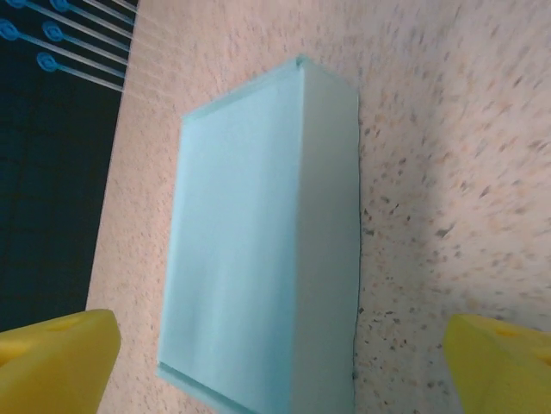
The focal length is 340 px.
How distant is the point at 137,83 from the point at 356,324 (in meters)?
0.381

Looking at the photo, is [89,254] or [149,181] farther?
[89,254]

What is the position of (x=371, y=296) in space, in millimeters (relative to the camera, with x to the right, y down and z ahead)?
(42, 39, 146)

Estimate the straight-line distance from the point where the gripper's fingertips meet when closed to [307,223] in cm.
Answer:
4.9

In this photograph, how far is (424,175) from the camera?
13.7 cm

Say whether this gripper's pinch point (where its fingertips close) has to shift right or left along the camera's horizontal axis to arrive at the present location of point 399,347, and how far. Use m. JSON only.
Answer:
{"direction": "right", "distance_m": 0.049}

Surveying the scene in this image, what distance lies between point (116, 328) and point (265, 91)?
11.2 centimetres

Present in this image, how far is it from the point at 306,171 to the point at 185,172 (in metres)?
0.089

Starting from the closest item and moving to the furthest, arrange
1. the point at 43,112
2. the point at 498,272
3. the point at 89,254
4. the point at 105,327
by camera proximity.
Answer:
the point at 105,327, the point at 498,272, the point at 43,112, the point at 89,254

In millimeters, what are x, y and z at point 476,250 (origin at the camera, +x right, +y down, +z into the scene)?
(72, 16, 120)

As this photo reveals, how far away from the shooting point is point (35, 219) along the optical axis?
379 mm

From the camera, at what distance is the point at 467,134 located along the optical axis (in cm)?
12.8

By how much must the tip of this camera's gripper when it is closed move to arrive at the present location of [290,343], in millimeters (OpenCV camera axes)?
(4, 16, 29)

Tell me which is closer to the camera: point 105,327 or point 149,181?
point 105,327

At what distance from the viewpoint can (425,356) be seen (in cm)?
12.6

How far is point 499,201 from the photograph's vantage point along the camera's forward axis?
0.117 meters

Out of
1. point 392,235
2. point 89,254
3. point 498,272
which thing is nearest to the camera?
point 498,272

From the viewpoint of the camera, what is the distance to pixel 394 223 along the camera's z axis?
0.143m

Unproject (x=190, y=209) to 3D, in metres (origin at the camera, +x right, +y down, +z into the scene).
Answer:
(-0.047, 0.001, 0.184)

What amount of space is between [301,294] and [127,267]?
0.886 ft

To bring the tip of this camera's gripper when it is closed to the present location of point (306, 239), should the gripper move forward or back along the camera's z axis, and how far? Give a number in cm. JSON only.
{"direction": "forward", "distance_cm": 3.8}

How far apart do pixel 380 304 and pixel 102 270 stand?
35.6 cm

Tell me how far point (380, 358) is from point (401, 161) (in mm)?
84

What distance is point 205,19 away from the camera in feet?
0.985

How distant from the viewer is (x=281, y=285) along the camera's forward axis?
0.130m

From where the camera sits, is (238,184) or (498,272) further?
(238,184)

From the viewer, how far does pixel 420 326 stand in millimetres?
130
